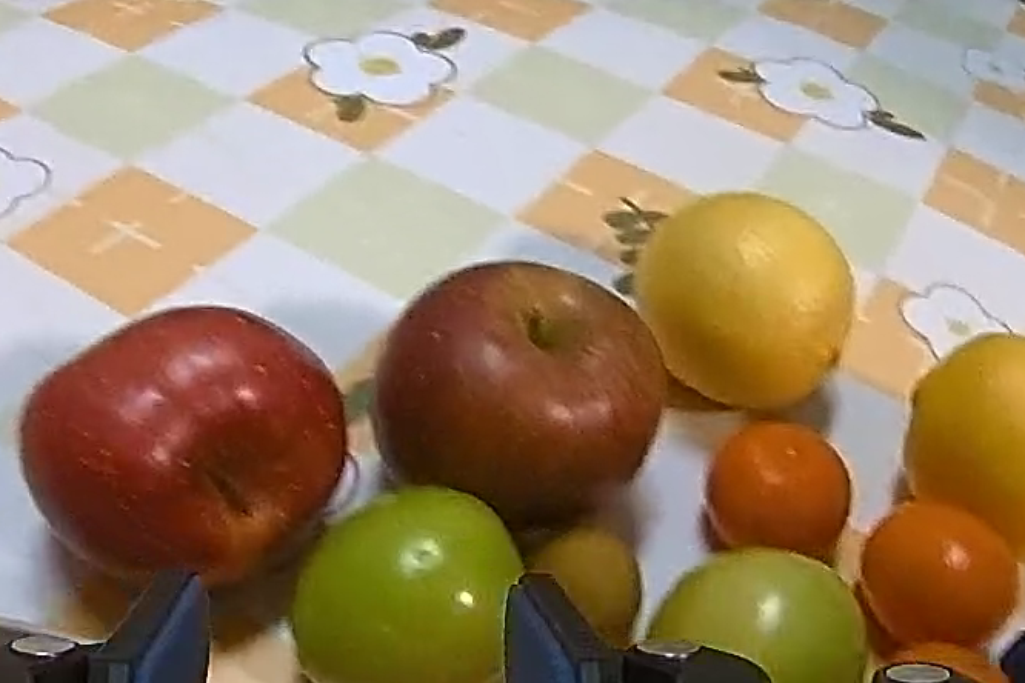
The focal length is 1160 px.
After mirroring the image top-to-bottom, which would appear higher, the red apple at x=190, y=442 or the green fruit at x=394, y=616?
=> the green fruit
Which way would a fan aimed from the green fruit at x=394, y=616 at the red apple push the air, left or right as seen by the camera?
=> left
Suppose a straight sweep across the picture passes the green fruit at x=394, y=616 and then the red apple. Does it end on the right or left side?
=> left
